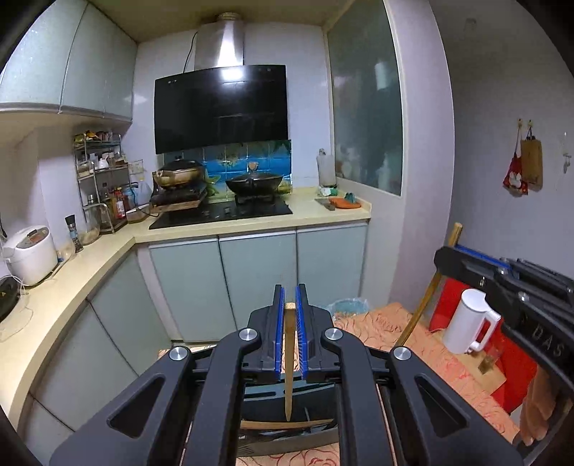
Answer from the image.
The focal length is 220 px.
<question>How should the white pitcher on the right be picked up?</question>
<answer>Grip it by its handle and keep it upright in case there is liquid inside.</answer>
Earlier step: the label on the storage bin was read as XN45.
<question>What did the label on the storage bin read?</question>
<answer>XN45</answer>
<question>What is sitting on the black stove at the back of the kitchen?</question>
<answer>Two pans with lids</answer>
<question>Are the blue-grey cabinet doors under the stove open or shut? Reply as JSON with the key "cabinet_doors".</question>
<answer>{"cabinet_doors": "shut"}</answer>
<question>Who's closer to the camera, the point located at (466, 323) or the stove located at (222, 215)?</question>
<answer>the point located at (466, 323)</answer>
